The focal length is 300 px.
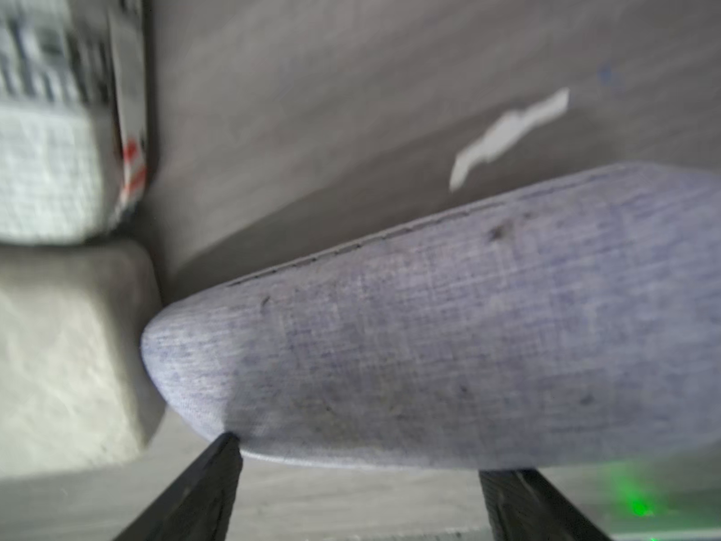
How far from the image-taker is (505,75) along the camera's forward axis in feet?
0.244

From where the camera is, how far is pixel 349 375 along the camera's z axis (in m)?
0.075

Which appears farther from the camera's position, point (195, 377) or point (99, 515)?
point (99, 515)

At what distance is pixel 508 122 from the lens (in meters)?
0.078

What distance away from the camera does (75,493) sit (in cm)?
18.1

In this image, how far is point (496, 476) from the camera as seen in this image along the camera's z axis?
0.249 feet

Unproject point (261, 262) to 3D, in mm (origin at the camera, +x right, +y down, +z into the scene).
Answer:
(-34, -2, 104)

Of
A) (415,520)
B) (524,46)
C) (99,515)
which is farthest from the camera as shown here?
(99,515)

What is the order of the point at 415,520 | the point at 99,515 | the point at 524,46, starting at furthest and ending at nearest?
1. the point at 99,515
2. the point at 415,520
3. the point at 524,46

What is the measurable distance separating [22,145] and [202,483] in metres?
0.083

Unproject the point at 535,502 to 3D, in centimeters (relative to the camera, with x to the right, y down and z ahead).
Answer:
(4.0, 5.0, 6.8)

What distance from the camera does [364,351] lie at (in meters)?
0.072

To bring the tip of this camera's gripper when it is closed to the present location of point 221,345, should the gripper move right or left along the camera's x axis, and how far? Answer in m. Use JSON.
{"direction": "left", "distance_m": 0.041}

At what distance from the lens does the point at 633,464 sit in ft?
0.359

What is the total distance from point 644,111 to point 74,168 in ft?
0.458

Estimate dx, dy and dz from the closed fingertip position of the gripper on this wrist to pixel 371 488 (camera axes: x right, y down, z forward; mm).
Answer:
(2, 41, 42)

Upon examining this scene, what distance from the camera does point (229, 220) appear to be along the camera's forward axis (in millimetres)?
100

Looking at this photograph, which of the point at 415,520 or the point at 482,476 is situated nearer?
the point at 482,476

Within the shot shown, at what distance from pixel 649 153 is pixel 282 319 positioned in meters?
0.101

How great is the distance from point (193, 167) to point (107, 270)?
0.124ft

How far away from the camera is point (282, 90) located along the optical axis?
0.275ft

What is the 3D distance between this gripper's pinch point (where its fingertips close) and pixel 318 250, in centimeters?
6.0

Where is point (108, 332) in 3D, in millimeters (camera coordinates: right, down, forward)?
(-73, 17, 89)

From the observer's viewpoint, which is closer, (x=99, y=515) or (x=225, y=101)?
(x=225, y=101)

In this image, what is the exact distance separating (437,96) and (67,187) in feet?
0.314

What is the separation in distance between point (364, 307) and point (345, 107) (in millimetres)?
51

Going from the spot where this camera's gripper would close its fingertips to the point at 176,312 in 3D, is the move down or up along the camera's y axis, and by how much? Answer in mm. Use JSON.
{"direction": "up", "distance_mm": 40}
